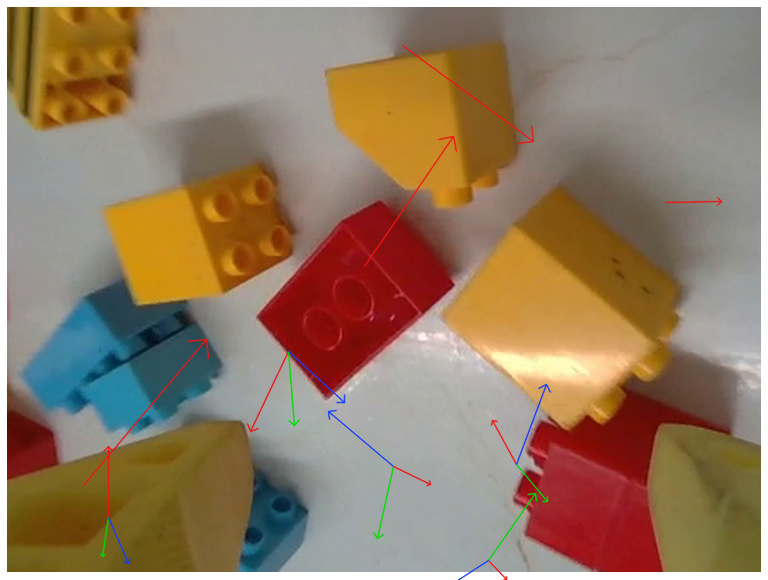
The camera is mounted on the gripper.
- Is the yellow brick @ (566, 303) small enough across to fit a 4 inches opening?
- Yes.
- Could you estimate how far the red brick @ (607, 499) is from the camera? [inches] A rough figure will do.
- 6 inches.
